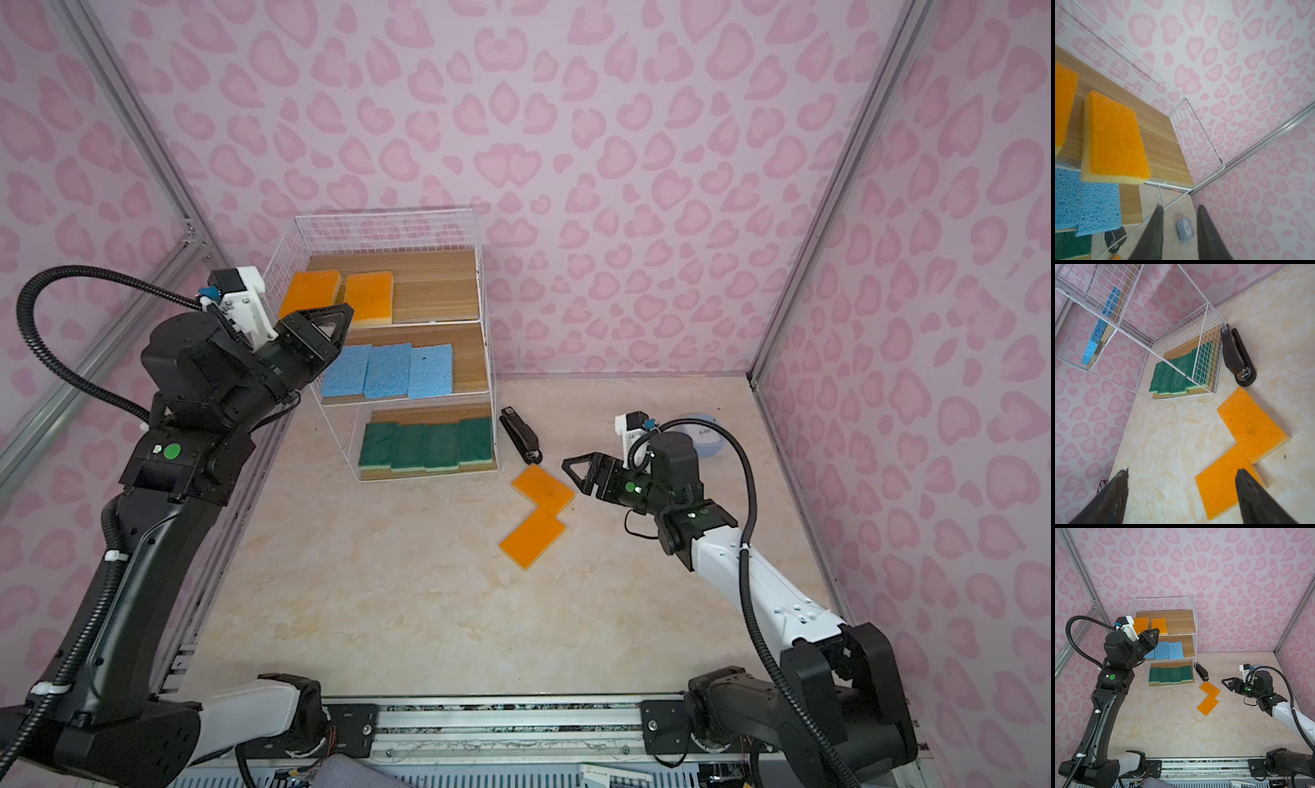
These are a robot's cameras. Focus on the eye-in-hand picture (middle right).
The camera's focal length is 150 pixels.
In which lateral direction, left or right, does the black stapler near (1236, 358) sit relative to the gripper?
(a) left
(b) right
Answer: b
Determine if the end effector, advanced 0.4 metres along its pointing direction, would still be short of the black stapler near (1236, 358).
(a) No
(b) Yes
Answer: a
